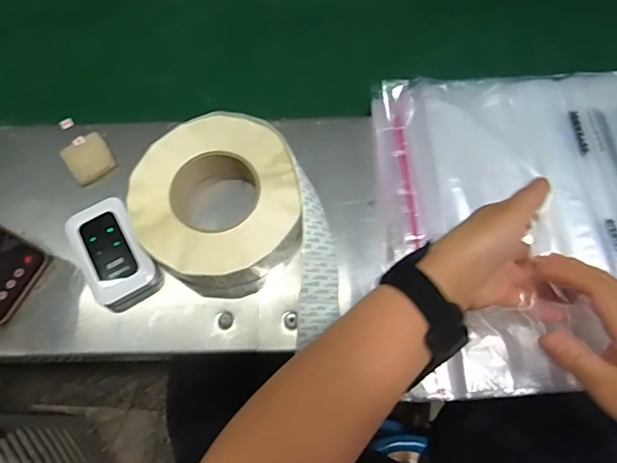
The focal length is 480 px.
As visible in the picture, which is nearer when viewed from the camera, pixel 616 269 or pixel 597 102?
pixel 616 269

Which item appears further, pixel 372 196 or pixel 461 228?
pixel 372 196

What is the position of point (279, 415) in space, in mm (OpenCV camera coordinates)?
(-17, 110, 286)

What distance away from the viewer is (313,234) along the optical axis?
0.42 meters

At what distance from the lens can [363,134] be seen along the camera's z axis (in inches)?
18.98

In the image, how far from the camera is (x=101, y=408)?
1.03m

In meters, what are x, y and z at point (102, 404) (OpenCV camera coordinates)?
(-0.467, 0.392, 1.074)

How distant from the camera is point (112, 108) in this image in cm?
85.0

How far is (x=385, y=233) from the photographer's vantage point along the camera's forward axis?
1.462 feet

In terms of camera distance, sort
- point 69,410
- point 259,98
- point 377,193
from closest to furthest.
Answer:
point 377,193 → point 259,98 → point 69,410

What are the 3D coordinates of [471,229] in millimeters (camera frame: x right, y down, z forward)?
(113, -1, 335)

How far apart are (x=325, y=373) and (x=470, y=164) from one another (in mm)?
261

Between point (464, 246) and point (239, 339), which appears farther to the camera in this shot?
point (239, 339)

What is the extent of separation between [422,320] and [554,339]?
0.10 metres

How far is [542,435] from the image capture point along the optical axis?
18.45 inches

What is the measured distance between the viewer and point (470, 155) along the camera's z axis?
45.5cm

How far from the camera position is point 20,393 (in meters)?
1.05

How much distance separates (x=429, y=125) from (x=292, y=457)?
332 mm

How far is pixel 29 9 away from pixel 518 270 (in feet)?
2.75

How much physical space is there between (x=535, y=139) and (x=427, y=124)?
109 millimetres

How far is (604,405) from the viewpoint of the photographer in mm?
320

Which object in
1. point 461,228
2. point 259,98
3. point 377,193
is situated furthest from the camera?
point 259,98

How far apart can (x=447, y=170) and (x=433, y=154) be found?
0.02 m
